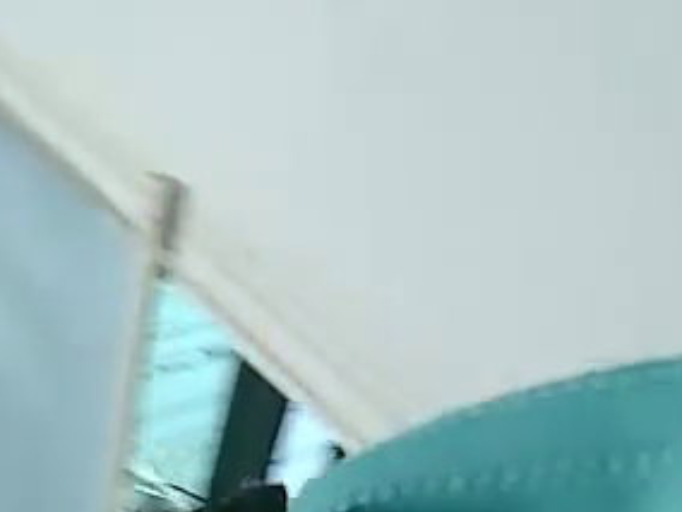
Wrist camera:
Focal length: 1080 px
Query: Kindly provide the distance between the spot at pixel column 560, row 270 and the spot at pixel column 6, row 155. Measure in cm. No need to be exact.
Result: 56 cm
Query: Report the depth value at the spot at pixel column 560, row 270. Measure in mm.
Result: 617 mm
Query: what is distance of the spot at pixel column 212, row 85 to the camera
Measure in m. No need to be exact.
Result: 0.78 m
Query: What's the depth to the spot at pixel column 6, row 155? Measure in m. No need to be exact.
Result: 0.97 m
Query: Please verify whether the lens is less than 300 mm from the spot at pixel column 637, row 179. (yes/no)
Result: no
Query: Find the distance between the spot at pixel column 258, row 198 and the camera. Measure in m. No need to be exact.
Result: 0.77 m
